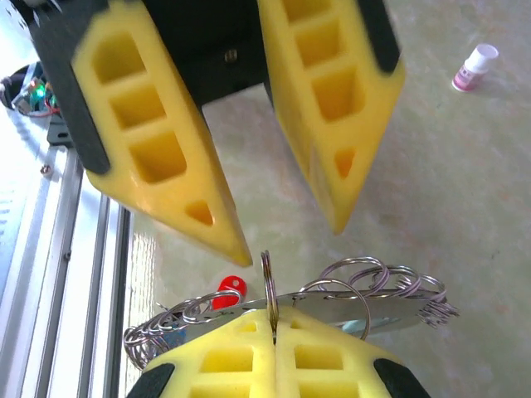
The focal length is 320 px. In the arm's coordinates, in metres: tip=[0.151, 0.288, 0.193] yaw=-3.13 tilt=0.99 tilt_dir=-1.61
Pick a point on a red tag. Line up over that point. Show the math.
Red tag: pixel (233, 282)
Spot straight below the gripper: (260, 370)
Gap right in the image ≈ -0.022 m
Gap up in the image ≈ 0.067 m
Image right, in the arm's axes = (cos(yaw), sin(yaw)) = (cos(-3.13), sin(-3.13)) = (-1.000, -0.012)
Image up, in the arm's axes = (-sin(yaw), cos(yaw)) = (0.012, -1.000)
Move = gap right × image right + gap up × image up = -0.022 × (-1.000, -0.012) + 0.067 × (0.012, -1.000) = (0.023, -0.067) m
Target = tip + move = (0.151, 0.288) + (0.023, -0.067) = (0.174, 0.221) m
Length of the move = √(0.023² + (-0.067)²) = 0.071 m
Already lined up (within 0.02 m)? 0.071 ≥ 0.02, so no
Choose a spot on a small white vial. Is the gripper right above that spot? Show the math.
Small white vial: pixel (474, 68)
Spot straight below the gripper: (260, 370)
Gap right in the image ≈ 0.255 m
Gap up in the image ≈ 0.308 m
Image right, in the arm's axes = (cos(yaw), sin(yaw)) = (cos(-3.13), sin(-3.13)) = (-1.000, -0.012)
Image up, in the arm's axes = (-sin(yaw), cos(yaw)) = (0.012, -1.000)
Move = gap right × image right + gap up × image up = 0.255 × (-1.000, -0.012) + 0.308 × (0.012, -1.000) = (-0.251, -0.311) m
Target = tip + move = (0.151, 0.288) + (-0.251, -0.311) = (-0.100, -0.023) m
Length of the move = √((-0.251)² + (-0.311)²) = 0.400 m
Lined up (within 0.02 m)? 0.400 ≥ 0.02, so no
